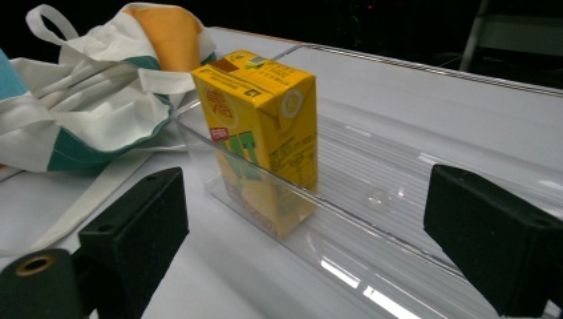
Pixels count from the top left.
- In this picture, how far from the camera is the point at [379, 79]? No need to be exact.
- 38 centimeters.
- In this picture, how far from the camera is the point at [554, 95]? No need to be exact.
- 30 centimeters.
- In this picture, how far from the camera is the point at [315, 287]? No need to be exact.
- 18 centimeters.
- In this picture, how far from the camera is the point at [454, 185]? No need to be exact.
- 8 centimeters.
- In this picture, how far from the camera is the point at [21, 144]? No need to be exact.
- 24 centimeters.
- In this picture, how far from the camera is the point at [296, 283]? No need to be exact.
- 19 centimeters.
